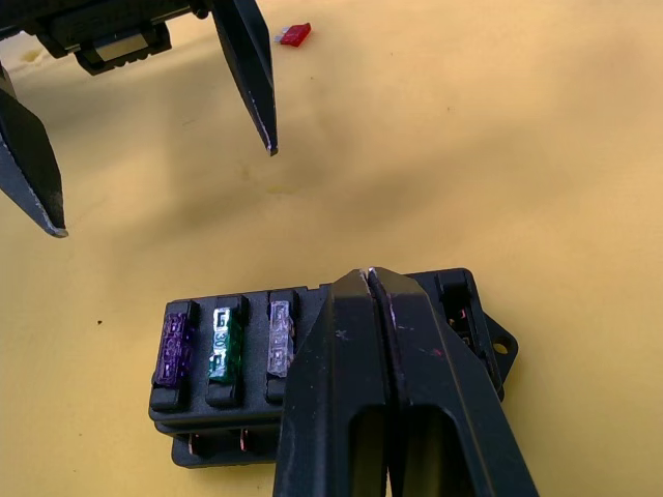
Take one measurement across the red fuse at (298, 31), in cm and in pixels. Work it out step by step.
Physical size ~ 2.0 cm
Edges: (287, 45), (306, 22)
Apparent size = sqrt((306 - 287)**2 + (45 - 22)**2) = 30 px
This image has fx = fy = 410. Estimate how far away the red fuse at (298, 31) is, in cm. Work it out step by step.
Depth = focal length * physical size / apparent size = 410 * 2.0 / 30 = 27.3 cm
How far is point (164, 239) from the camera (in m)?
0.189
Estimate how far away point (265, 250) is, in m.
0.176
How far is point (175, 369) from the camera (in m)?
0.118
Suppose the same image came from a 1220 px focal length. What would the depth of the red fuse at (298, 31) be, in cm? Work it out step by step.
Depth = focal length * physical size / apparent size = 1220 * 2.0 / 30 = 81.3 cm
